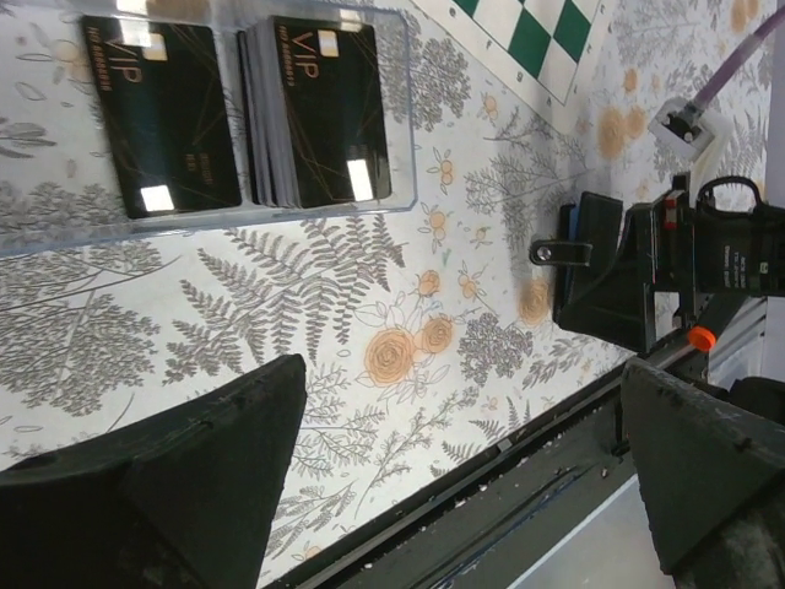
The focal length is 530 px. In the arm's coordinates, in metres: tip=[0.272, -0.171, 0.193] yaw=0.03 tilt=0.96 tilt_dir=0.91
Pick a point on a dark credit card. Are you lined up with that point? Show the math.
Dark credit card: at (155, 58)
Going straight down, the gripper lands at: (235, 287)
Gap right in the image ≈ -0.030 m
Gap up in the image ≈ 0.110 m
Image right, in the arm's axes = (cos(yaw), sin(yaw)) = (cos(0.03), sin(0.03)) = (1.000, 0.030)
Image up, in the arm's axes = (-sin(yaw), cos(yaw)) = (-0.030, 1.000)
Move = gap right × image right + gap up × image up = -0.030 × (1.000, 0.030) + 0.110 × (-0.030, 1.000) = (-0.033, 0.109) m
Target = tip + move = (0.272, -0.171) + (-0.033, 0.109) = (0.239, -0.062) m
Length of the move = √((-0.033)² + 0.109²) = 0.114 m
Lined up (within 0.02 m)? 0.114 ≥ 0.02, so no
